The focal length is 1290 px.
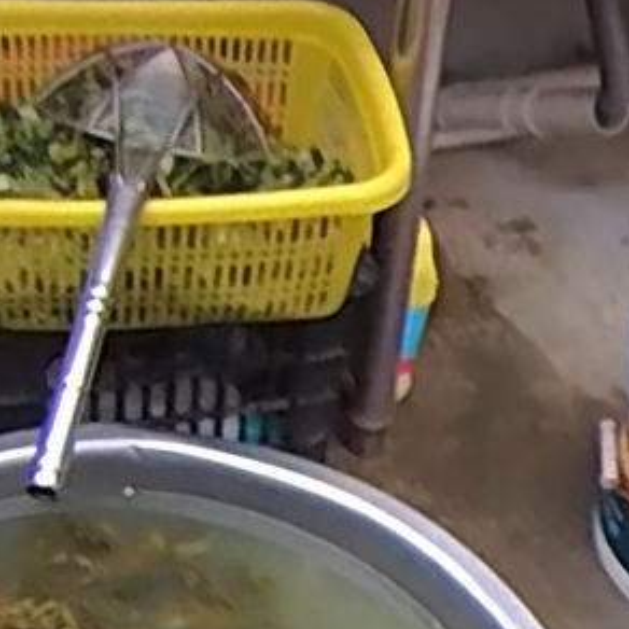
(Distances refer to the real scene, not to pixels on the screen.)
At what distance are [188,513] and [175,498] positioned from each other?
1.7 centimetres

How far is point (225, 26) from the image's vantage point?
3.552 ft

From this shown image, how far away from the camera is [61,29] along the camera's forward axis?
1099mm

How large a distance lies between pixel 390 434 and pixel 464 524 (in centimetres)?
12.0

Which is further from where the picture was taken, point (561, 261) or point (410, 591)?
point (561, 261)

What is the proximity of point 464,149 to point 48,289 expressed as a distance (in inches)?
34.65

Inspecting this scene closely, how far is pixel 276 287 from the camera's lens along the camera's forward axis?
987 mm

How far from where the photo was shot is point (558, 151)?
170.3cm

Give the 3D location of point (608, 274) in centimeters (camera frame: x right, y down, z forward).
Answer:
(34.2, -4.5, 154.6)

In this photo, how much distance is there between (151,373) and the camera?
1067 mm

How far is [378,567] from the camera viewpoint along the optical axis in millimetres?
1009

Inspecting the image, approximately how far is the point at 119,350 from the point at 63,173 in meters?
0.15

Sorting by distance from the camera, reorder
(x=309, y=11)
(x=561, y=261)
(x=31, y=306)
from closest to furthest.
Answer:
(x=31, y=306)
(x=309, y=11)
(x=561, y=261)

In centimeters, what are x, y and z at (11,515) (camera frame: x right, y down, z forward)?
(-24.6, 16.3, 102.2)

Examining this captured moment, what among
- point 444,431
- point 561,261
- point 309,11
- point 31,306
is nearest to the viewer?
point 31,306

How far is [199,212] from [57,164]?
16.8 centimetres

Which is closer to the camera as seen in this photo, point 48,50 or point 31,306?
point 31,306

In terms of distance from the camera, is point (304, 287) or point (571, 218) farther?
point (571, 218)

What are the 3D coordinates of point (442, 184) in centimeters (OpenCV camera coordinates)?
(15.8, -16.1, 164.2)

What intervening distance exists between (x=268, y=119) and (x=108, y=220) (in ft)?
1.05

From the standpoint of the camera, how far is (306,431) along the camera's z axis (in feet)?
4.03

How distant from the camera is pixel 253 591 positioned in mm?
990

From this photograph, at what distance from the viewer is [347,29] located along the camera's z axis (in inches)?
43.44
